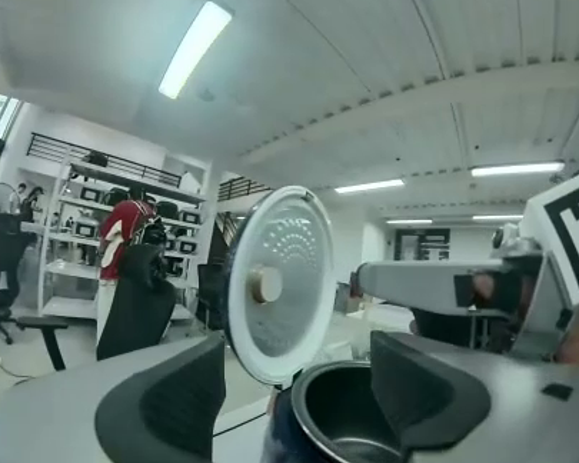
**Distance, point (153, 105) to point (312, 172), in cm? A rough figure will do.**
The distance is about 293 centimeters.

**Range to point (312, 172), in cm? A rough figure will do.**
The depth is 418 centimeters.

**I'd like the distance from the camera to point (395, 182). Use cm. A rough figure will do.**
I'd estimate 305 centimeters.

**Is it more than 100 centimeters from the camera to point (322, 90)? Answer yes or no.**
yes

